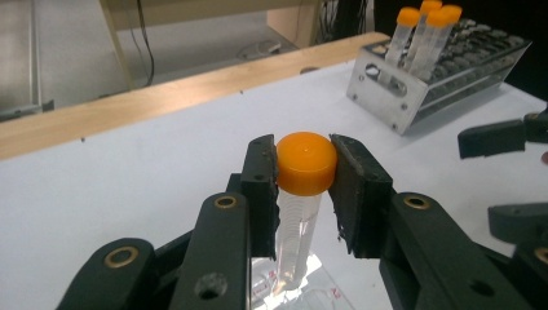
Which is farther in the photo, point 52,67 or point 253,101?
point 52,67

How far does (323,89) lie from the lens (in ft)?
1.34

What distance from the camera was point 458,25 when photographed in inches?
16.70

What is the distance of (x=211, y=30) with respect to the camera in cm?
215.2

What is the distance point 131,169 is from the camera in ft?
0.93

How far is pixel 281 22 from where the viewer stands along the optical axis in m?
2.12

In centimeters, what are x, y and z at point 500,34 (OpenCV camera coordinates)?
(33.3, -17.5, 40.5)

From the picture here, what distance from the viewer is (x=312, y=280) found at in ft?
0.49

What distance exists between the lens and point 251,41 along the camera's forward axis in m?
2.05

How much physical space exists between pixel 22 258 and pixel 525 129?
38.1 cm

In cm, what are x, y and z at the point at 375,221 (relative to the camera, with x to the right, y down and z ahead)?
(2.9, 1.9, 7.8)

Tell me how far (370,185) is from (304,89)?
346 mm

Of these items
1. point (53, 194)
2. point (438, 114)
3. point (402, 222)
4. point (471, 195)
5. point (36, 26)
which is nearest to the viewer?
point (402, 222)

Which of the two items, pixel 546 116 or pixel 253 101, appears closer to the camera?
pixel 546 116

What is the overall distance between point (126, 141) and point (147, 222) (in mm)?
113

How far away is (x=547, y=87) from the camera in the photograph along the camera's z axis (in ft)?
1.74

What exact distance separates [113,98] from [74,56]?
1.79 metres
